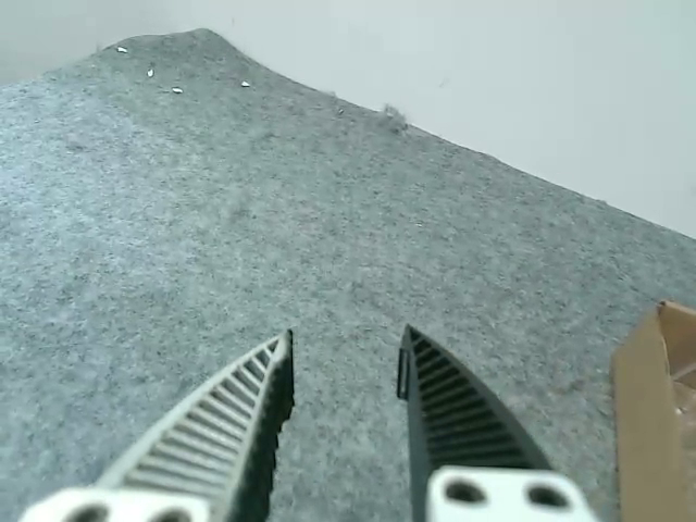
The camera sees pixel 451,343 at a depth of 29cm.
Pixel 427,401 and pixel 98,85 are 46cm apart.
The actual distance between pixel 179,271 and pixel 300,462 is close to 14cm.
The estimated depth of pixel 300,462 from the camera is 23cm.
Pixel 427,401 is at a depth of 11cm.
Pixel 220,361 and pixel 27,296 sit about 11cm from each other.
